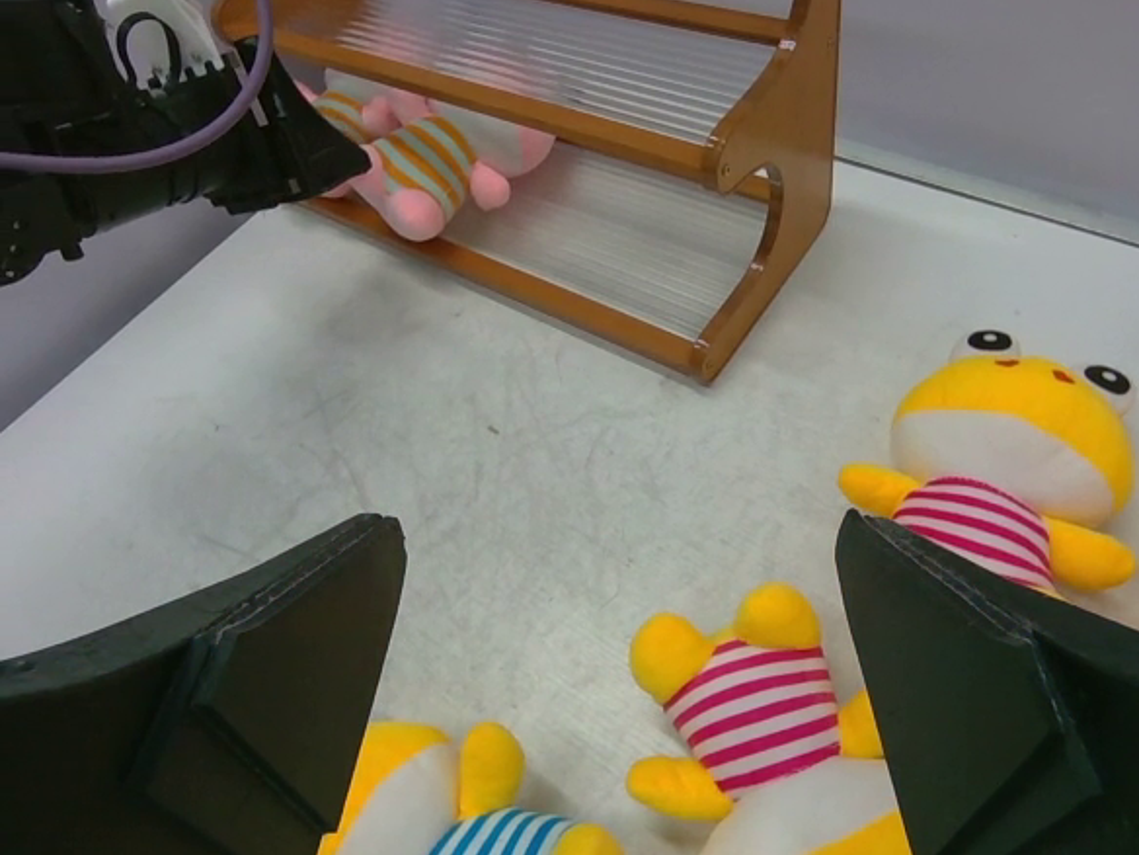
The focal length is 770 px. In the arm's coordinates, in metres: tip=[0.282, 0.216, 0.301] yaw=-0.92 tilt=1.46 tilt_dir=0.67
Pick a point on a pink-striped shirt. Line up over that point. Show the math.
Pink-striped shirt: at (755, 717)
Going straight down, the gripper lands at: (722, 755)
Error right in the picture ≈ 0.017 m
Error up in the picture ≈ 0.015 m
Picture right, in the arm's axes = (cos(yaw), sin(yaw)) = (cos(-0.92), sin(-0.92)) = (0.606, -0.796)
Picture up, in the arm's axes = (-sin(yaw), cos(yaw)) = (0.796, 0.606)
Move = error right · picture right + error up · picture up = 0.017 · (0.606, -0.796) + 0.015 · (0.796, 0.606) = (0.022, -0.004) m
Goal = tip + move = (0.282, 0.216) + (0.022, -0.004) = (0.304, 0.212) m
Distance to move = √(0.022² + (-0.004)²) = 0.022 m
Already lined up (within 0.02 m)? 0.022 ≥ 0.02, so no
